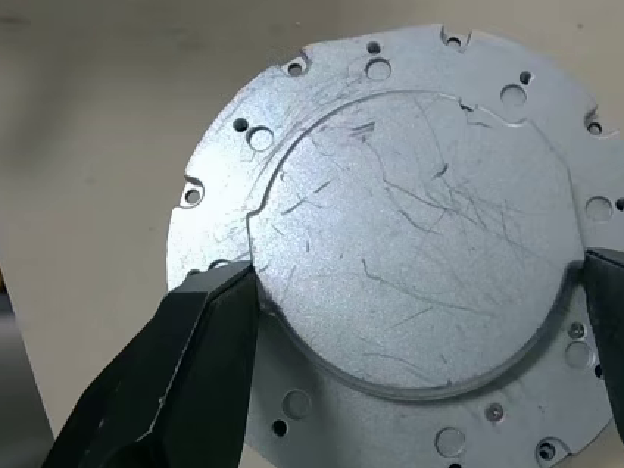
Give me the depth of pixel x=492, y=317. Close to 0.096 m.
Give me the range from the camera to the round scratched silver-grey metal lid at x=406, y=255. It's roughly 0.099 m from the lens.
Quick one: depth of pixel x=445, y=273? 0.098 m, roughly.
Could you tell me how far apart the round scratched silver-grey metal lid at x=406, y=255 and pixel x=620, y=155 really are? Close to 0.045 m.
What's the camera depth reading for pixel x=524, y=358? 0.098 m from the camera.
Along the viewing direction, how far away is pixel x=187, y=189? About 0.112 m.
